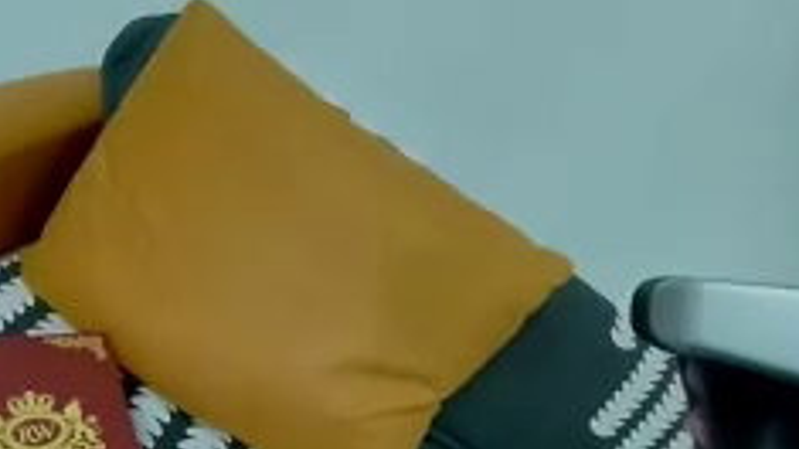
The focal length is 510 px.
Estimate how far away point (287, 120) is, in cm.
48.5
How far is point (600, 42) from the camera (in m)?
0.504
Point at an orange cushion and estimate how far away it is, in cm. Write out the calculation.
Position in the image: (263, 256)
Edge pixels: (186, 406), (377, 140)
Size in the image = √((377 − 186)² + (406 − 140)²) = 327 px
Real size ≈ 32.2 cm
Distance = focal length × real size / size in the image = 510 × 32.2 / 327 = 50.2 cm
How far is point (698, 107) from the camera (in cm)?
50.8
